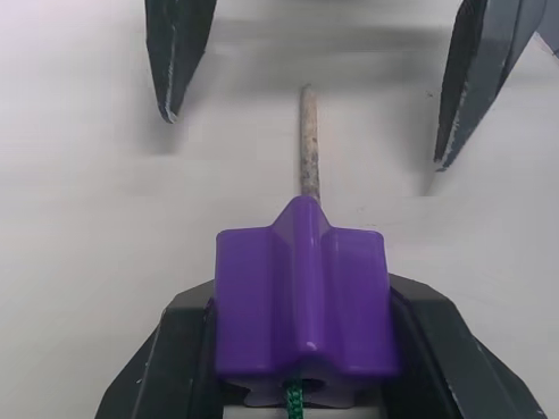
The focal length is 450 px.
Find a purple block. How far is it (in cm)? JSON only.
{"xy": [303, 290], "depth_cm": 7.1}
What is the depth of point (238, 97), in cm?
14.0
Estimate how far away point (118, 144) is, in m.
0.129
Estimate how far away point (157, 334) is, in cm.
7.0
